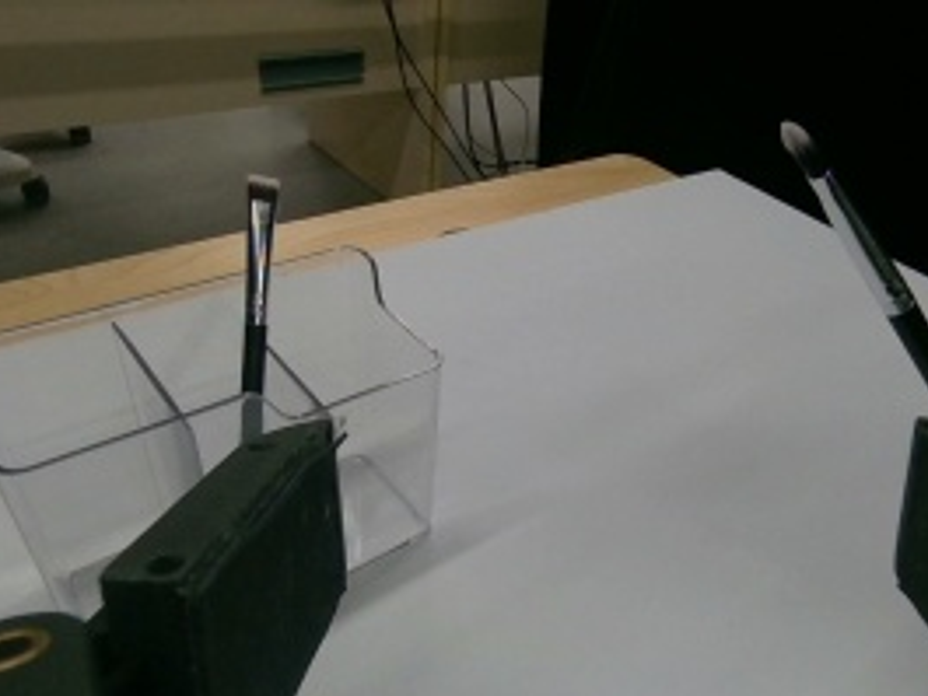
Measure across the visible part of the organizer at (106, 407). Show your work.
True span ≈ 12.3 cm
Edges: (2, 493), (437, 386)
Apparent span = sqrt((437 - 2)^2 + (493 - 386)^2) = 448 px
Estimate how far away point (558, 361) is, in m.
0.41
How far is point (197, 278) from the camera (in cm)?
46.2
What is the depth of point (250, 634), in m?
0.07
